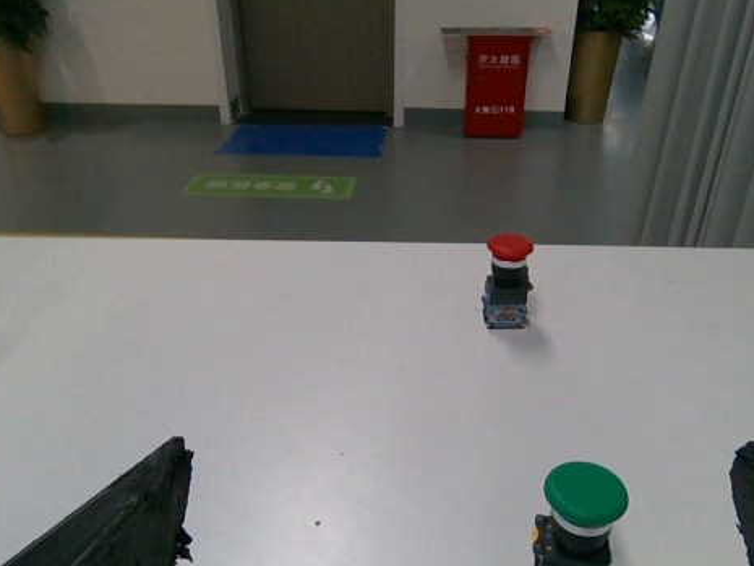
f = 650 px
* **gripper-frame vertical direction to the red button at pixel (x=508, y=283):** Down
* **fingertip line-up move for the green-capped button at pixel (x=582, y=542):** Right: 7.6 cm, then down: 16.5 cm
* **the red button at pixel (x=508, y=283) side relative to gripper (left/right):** Right
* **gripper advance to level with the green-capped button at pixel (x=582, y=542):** 12.5 cm
